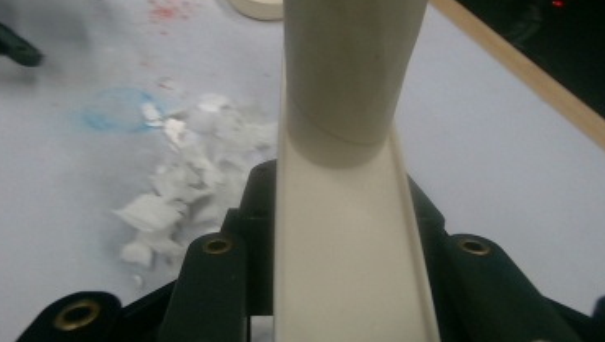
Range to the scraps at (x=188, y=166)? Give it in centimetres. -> About 22.7 cm.
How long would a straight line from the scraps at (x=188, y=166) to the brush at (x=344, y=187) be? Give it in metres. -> About 0.164 m.
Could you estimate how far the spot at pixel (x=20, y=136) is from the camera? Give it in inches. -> About 8.4 in.
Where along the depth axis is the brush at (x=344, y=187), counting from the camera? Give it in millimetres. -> About 85 mm.
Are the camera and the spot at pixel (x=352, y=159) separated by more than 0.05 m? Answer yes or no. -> Yes.
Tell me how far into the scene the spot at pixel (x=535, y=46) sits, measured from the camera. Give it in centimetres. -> About 169.5 cm.
